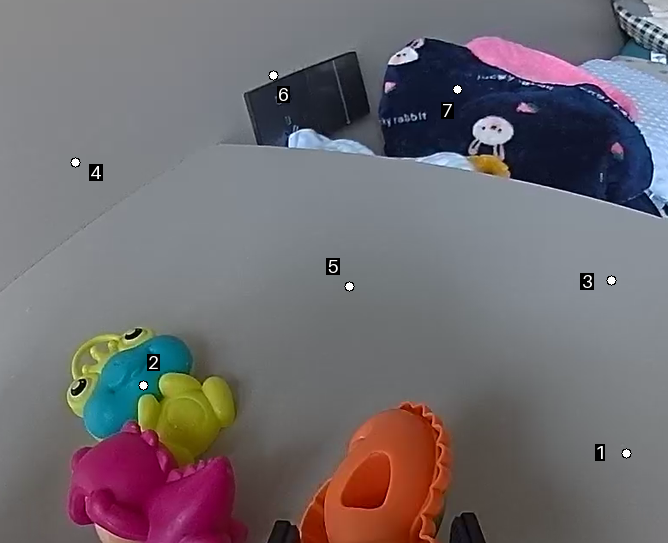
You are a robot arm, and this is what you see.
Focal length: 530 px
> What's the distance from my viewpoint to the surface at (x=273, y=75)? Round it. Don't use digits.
Fifty-four centimetres.
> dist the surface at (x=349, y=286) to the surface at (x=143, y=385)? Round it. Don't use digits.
Eleven centimetres.
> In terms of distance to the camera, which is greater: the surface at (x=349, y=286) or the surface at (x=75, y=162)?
The surface at (x=75, y=162).
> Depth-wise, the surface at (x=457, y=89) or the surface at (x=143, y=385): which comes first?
The surface at (x=143, y=385).
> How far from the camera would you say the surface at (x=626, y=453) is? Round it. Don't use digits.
Fifteen centimetres.
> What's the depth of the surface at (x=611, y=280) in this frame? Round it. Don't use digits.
Twenty-three centimetres.
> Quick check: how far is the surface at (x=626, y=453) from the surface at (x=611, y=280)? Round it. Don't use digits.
Ten centimetres.
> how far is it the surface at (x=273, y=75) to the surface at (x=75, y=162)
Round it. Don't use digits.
Twenty-three centimetres.
